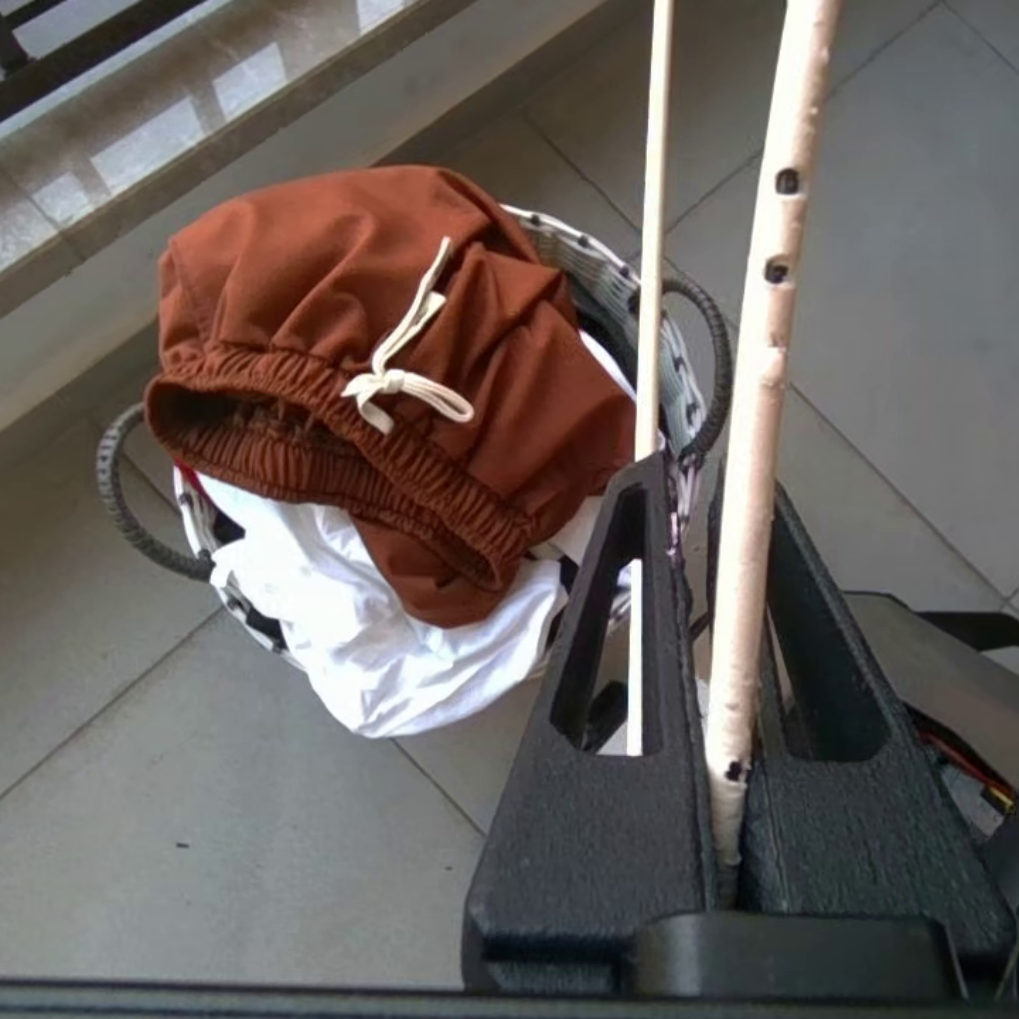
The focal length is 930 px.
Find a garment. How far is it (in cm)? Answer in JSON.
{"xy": [378, 387], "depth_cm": 52.9}
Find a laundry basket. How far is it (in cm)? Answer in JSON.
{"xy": [605, 280], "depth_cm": 71.0}
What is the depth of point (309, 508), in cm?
57.8
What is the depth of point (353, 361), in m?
0.54
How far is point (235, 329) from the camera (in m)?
0.53
